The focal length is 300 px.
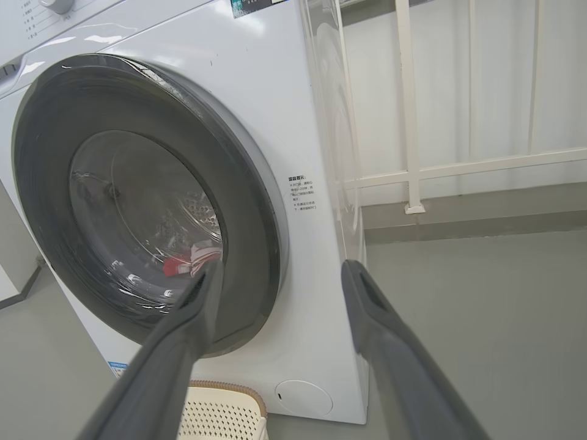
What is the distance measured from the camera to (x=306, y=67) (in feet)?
1.011

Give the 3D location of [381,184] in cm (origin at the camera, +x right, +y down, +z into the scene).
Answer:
(30.6, -12.4, 106.4)

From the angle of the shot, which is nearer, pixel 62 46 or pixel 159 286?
pixel 62 46

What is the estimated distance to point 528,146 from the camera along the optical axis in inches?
37.42

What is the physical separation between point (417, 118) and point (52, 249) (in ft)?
3.371

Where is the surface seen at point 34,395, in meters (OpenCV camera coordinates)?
(-0.682, 0.466, 0.718)

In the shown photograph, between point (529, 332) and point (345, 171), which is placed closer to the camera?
point (345, 171)

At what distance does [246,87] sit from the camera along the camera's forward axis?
328 mm

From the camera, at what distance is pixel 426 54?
0.910 metres

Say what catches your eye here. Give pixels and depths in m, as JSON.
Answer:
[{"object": "white washing machine", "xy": [260, 73], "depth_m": 0.319}, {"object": "empty cream basket", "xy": [221, 415], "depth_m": 0.513}]

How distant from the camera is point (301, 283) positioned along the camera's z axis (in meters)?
0.411

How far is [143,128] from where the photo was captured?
1.138 feet

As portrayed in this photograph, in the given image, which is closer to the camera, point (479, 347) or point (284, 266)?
point (284, 266)

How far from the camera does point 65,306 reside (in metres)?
1.128

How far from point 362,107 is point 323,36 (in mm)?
648

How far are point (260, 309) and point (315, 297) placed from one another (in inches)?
3.10

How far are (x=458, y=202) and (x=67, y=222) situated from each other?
3.774 feet

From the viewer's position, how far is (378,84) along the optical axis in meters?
0.963
